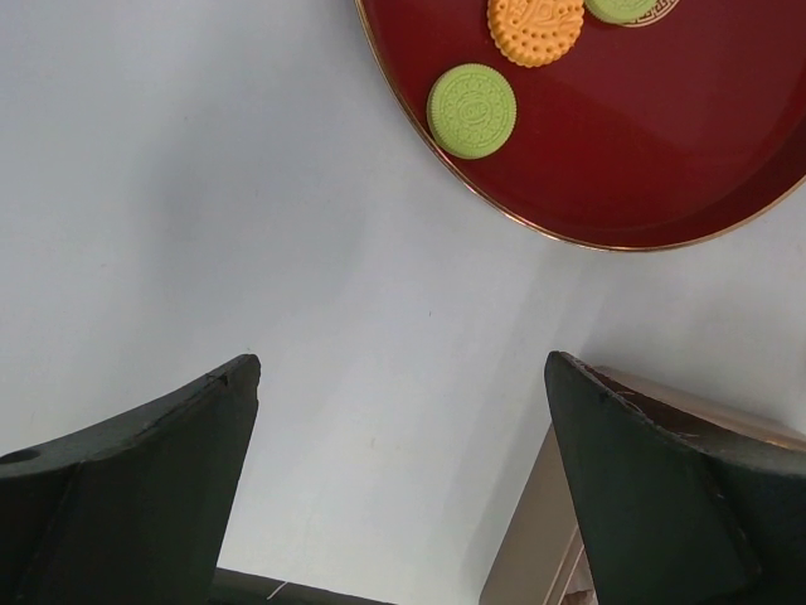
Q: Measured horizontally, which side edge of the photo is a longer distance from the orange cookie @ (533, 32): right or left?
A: Left
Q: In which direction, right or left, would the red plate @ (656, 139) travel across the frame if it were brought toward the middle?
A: Left
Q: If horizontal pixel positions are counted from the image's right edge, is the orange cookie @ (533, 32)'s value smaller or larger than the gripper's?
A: Smaller
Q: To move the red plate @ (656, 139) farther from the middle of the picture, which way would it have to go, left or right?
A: Right
